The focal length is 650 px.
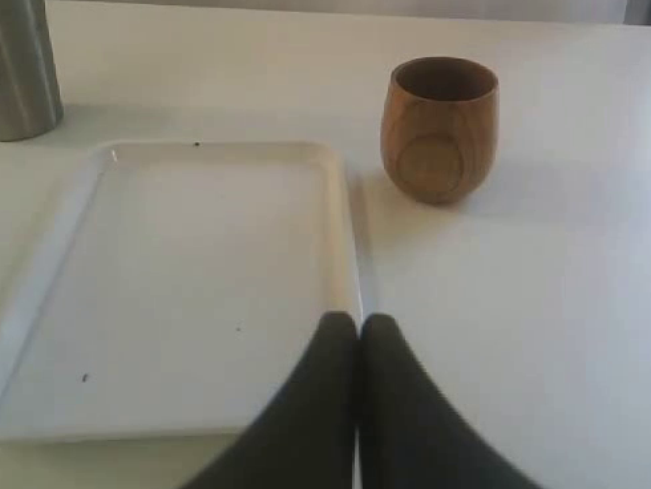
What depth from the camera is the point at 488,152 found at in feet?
1.396

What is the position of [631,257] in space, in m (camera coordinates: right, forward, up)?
(0.190, 0.403, -0.008)

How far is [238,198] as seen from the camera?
45.4 centimetres

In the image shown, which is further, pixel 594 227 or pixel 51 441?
pixel 594 227

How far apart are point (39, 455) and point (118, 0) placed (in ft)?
2.007

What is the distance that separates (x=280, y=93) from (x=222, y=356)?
311 mm

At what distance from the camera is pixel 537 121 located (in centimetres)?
54.3

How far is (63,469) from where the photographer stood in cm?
29.7

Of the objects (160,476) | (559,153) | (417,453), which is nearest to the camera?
(417,453)

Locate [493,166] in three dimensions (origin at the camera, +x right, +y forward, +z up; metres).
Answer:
(0.127, 0.488, 0.059)

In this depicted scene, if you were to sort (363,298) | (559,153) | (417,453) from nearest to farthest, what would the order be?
(417,453), (363,298), (559,153)

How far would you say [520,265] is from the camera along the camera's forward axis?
1.310 ft

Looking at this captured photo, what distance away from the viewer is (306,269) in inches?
15.55

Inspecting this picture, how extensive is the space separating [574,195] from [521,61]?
0.780 ft

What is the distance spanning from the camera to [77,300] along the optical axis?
0.377 meters

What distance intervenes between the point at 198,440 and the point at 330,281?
4.73 inches

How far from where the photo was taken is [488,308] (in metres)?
0.369

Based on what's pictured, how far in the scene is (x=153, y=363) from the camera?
34.1 cm

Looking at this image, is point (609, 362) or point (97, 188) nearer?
point (609, 362)

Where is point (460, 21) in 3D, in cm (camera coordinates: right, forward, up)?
(15.3, 72.8, 25.3)

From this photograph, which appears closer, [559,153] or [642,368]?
[642,368]

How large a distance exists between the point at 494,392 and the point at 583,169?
232 mm
